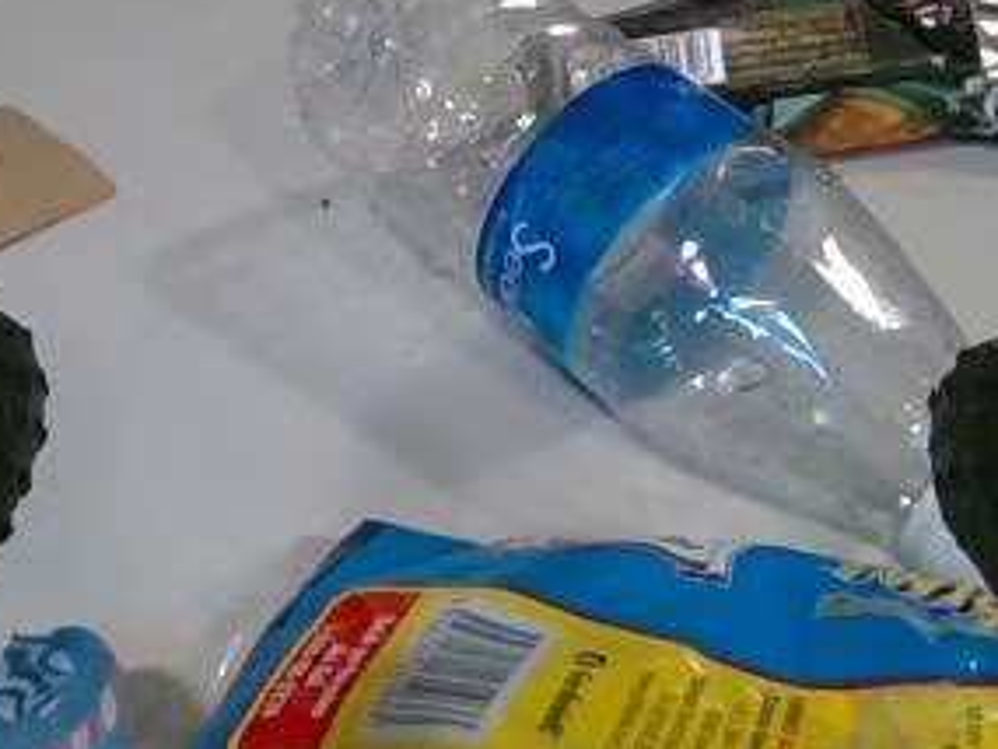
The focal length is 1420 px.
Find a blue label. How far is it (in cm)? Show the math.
Position in the image: (642, 131)
Endpoints: (498, 306), (687, 80)
Size in the image = √((687 − 498)² + (306 − 80)²) = 295 px
Physical size ≈ 4.6 cm
Depth = focal length × physical size ÷ size in the image = 1420 × 4.6 ÷ 295 = 22.1 cm
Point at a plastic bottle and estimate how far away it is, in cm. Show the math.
Position in the image: (688, 257)
Endpoints: (574, 375), (757, 131)
Size in the image = √((757 − 574)² + (375 − 131)²) = 305 px
Physical size ≈ 4.7 cm
Depth = focal length × physical size ÷ size in the image = 1420 × 4.7 ÷ 305 = 21.9 cm
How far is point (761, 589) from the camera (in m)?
0.17
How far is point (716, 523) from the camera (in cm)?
21.2
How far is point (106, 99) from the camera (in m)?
0.34
